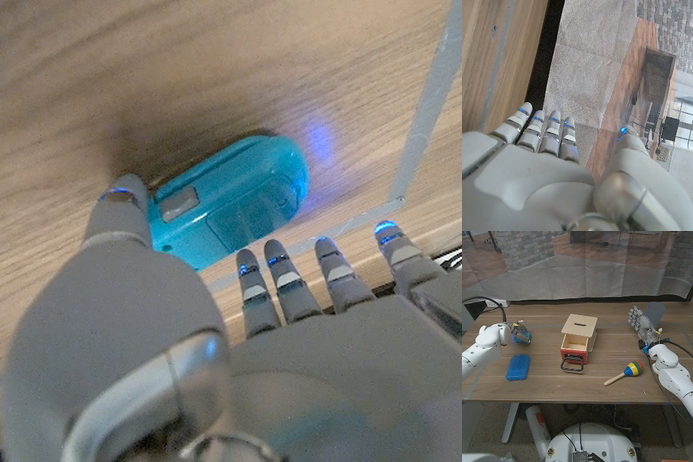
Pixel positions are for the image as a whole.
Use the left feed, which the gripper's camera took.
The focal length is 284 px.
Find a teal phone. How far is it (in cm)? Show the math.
Pixel: (227, 207)
Edges: (205, 160), (253, 242)
Span in the image = √((253 − 205)² + (242 − 160)²) = 95 px
True span ≈ 4.7 cm
Depth = focal length × true span ÷ span in the image = 284 × 4.7 ÷ 95 = 14.1 cm
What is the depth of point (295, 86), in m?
0.130
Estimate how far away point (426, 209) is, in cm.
27.8
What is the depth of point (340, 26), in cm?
11.5
